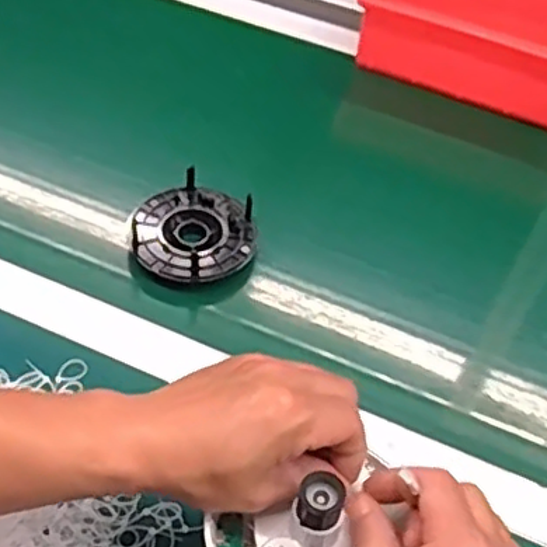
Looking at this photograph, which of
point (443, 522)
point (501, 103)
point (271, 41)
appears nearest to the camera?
point (443, 522)

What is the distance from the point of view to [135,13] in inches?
38.71

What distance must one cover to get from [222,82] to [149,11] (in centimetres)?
11.7

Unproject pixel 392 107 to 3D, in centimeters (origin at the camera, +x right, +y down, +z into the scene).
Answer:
(11.6, -16.2, 83.3)

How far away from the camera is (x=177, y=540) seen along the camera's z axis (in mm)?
471

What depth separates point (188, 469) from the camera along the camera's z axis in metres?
0.375

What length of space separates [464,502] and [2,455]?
223 mm

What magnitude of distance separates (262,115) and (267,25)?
11.4cm

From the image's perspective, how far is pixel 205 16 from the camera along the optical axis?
0.942 metres

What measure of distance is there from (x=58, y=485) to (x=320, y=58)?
0.604m

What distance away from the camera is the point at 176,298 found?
0.620 m

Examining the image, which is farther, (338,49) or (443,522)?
(338,49)

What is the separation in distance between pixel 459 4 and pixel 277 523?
634 mm

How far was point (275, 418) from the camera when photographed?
1.237ft

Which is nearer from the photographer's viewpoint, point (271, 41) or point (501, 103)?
point (501, 103)

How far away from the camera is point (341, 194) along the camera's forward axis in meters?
0.924

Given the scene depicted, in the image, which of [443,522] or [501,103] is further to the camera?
[501,103]

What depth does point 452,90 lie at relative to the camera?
79.0 centimetres

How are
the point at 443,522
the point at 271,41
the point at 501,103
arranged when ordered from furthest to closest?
the point at 271,41
the point at 501,103
the point at 443,522

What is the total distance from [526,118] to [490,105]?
35 millimetres

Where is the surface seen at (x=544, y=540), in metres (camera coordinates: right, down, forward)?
(0.172, 0.170, 0.500)

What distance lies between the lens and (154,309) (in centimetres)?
64.3

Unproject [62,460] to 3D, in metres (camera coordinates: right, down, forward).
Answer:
(-0.102, 0.090, 0.368)
